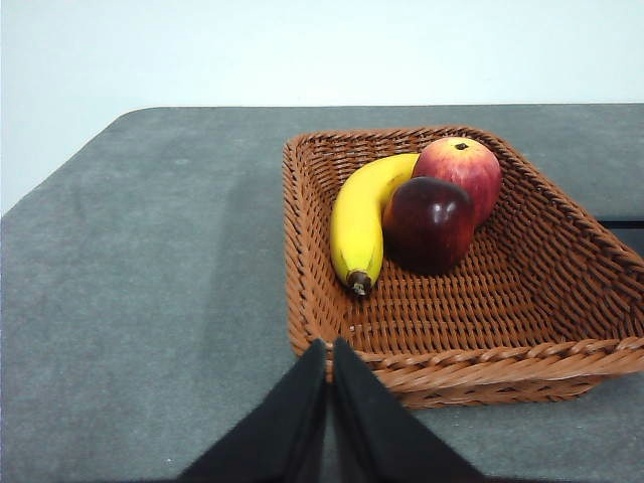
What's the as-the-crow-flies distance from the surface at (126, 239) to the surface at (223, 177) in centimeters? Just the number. 13.9
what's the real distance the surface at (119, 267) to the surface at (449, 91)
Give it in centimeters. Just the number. 56.1
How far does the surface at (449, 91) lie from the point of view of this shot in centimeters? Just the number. 71.2
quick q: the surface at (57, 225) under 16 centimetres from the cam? No.
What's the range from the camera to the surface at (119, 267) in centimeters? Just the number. 35.1
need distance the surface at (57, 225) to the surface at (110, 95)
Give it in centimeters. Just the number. 36.5
